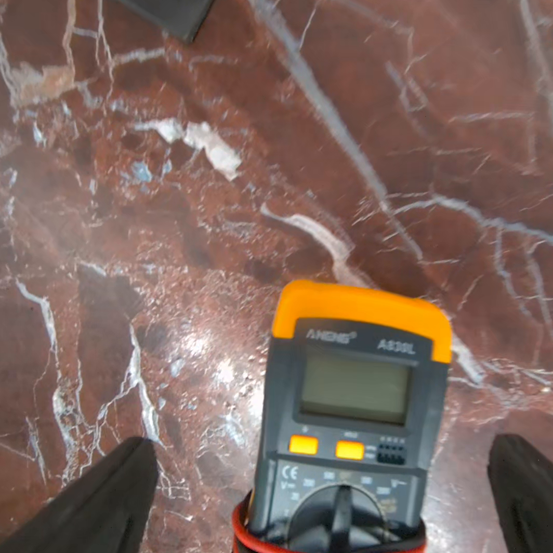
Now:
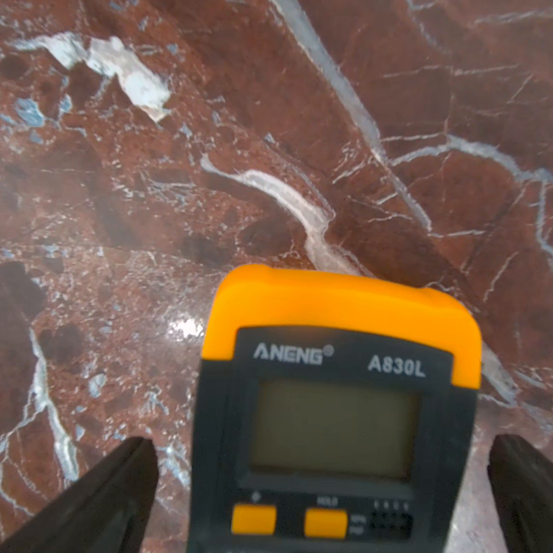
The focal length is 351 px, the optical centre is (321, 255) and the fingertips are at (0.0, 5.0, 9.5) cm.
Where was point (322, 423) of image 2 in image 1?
[348, 383]
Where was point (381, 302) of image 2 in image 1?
[387, 305]
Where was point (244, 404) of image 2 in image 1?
[299, 368]
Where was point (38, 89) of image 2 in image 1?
[148, 156]
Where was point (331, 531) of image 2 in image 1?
[353, 455]
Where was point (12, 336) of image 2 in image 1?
[116, 330]
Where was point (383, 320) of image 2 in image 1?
[389, 316]
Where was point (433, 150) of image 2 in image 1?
[423, 204]
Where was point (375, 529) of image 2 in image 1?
[381, 456]
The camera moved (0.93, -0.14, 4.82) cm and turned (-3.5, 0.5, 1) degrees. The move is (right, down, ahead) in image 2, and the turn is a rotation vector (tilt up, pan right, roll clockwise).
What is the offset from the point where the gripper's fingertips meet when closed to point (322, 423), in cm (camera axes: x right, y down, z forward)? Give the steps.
Match in image 1: (348, 383)
Lens distortion: small
With the camera's turn undone = (348, 383) rotated by (3.5, -0.5, -1) degrees = (346, 359)
Disparity in y = 359 - 423 = -64 px
Pixels from centre = 359 - 255 = 104 px
Depth = (focal length * move down - pixels from centre * move ahead) / disparity = (351 * (-0.14) - 104 * 4.82) / (-64) = (-49.14 - 501.28) / (-64) = -550.42 / (-64) = 8.6 cm
Right of the camera: about 0.0 cm
Down from the camera: about 3.8 cm
Offset = (right, down, depth) - fingertips = (0.0, 3.8, 8.6) - (0.0, 5.0, 9.5) = (0.0, -1.2, -0.9) cm
Between the fingers? maybe
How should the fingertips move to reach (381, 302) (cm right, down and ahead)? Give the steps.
Match in image 1: (387, 305)
Lens distortion: small
With the camera's turn undone = (387, 305) rotated by (3.5, -0.5, -1) degrees = (384, 282)
Disparity in y = 282 - 302 = -20 px
Pixels from centre = 282 - 255 = 27 px
Depth = (focal length * move down - pixels from centre * move ahead) / disparity = (351 * (-0.14) - 27 * 4.82) / (-20) = (-49.14 - 130.14) / (-20) = -179.28 / (-20) = 9.0 cm
Right of the camera = (x - centre x) * depth / focal length = (381 - 321) * 9.0 / 351 = 1.5 cm
Down from the camera = (y - centre y) * depth / focal length = (302 - 255) * 9.0 / 351 = 1.2 cm
Offset = (right, down, depth) - fingertips = (1.5, 1.2, 9.0) - (0.0, 5.0, 9.5) = (1.5, -3.8, -0.5) cm
Between the fingers? no
